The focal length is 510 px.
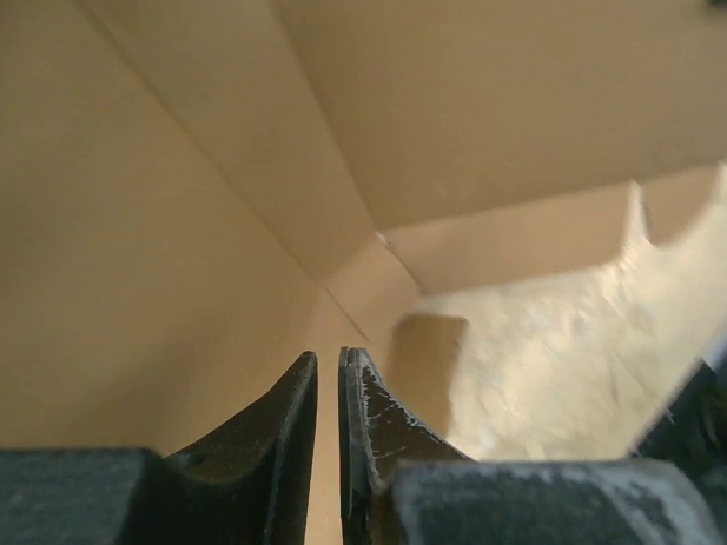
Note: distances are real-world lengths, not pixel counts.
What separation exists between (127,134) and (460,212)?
0.754 ft

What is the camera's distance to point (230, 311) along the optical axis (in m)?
0.280

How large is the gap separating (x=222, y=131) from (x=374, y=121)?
8.3 centimetres

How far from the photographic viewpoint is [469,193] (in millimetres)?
336

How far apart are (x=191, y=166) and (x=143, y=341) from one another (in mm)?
80

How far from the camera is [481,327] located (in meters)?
0.399

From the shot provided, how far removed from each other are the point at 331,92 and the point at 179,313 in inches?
5.17

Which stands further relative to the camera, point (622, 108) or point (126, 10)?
point (622, 108)

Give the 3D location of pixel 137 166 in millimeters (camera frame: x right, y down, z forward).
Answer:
(-91, -42, 202)

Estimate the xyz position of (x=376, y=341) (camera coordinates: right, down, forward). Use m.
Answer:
(0.009, 0.051, 0.376)

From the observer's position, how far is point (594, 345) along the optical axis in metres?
0.418

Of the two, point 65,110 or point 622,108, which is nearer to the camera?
point 65,110

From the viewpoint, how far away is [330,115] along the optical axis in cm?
26.9

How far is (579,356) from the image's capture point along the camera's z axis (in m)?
0.412

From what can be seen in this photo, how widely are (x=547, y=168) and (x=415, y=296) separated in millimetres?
136

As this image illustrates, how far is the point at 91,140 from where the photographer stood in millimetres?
183

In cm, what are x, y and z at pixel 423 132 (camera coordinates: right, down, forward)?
(3.3, -7.8, 28.1)

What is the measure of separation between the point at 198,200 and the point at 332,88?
8.6 cm

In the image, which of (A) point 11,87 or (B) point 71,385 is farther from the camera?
(B) point 71,385

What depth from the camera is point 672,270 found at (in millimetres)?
460

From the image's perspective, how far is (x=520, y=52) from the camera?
23.2 centimetres

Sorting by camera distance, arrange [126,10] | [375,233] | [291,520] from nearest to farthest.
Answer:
[291,520]
[126,10]
[375,233]

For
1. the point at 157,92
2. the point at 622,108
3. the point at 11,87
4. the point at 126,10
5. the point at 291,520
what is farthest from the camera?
the point at 622,108
